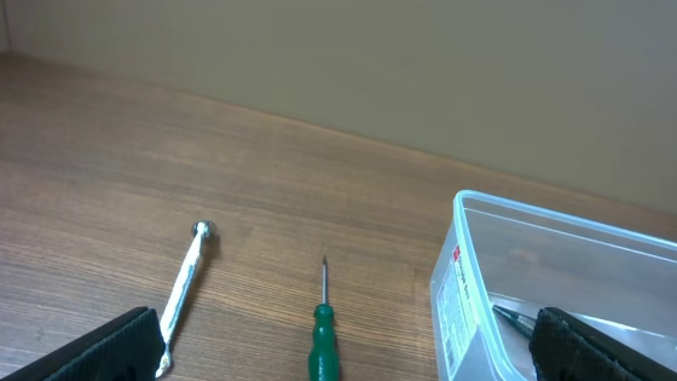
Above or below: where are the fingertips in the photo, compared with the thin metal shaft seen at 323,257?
Below.
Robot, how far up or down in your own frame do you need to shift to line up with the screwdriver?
145 mm down.
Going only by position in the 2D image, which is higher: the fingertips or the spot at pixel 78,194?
The spot at pixel 78,194.
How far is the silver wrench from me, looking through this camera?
Roughly 333 mm.
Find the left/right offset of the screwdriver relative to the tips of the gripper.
18 mm to the left.
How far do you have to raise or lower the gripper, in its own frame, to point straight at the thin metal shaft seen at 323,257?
147 mm down.
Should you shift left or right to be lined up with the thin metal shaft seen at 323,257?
Left.
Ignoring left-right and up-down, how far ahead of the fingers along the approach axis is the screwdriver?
Roughly 115 mm.
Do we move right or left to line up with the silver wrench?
Left.
